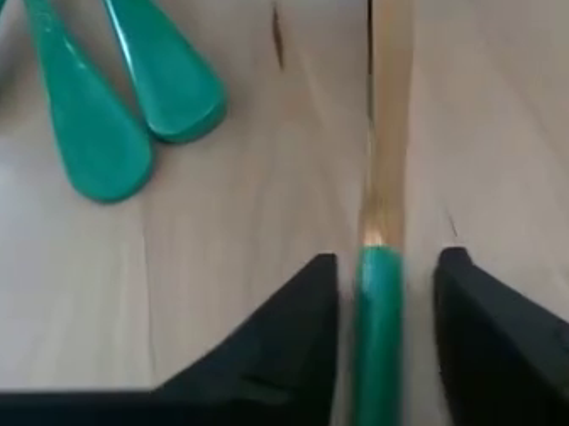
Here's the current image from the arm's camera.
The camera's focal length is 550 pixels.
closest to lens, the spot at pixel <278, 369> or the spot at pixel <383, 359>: the spot at pixel <278, 369>
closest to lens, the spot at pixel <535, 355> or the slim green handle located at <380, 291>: the spot at pixel <535, 355>
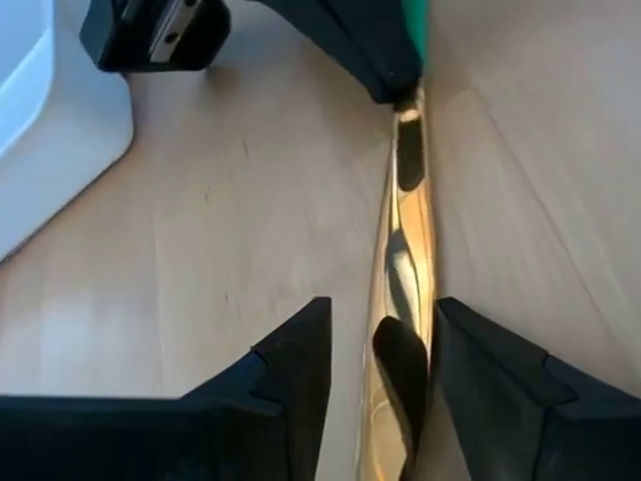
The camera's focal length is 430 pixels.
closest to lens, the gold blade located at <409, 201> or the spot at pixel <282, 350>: the spot at pixel <282, 350>
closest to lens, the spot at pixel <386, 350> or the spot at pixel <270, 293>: the spot at pixel <386, 350>
